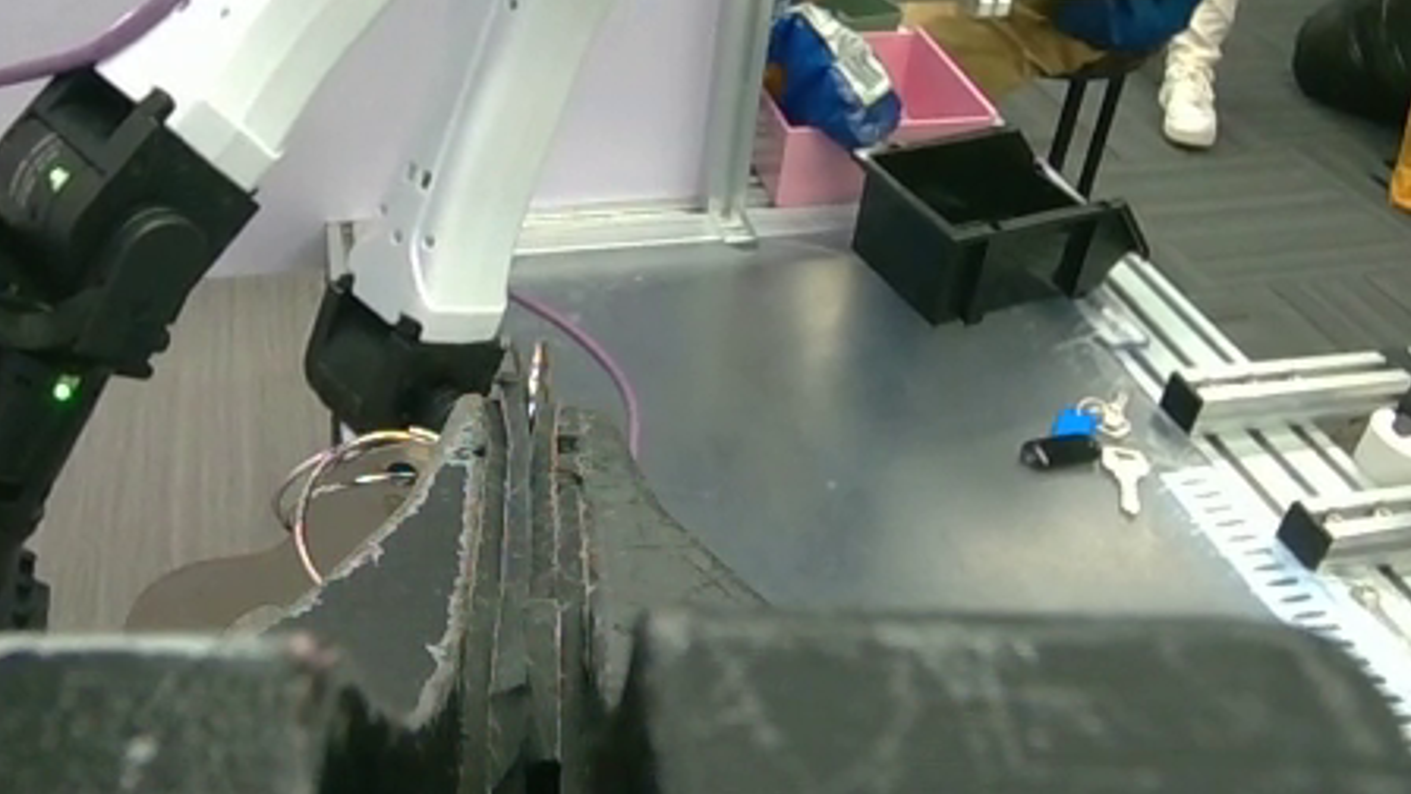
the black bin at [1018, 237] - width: 16.8 cm
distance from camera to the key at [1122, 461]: 72.2 cm
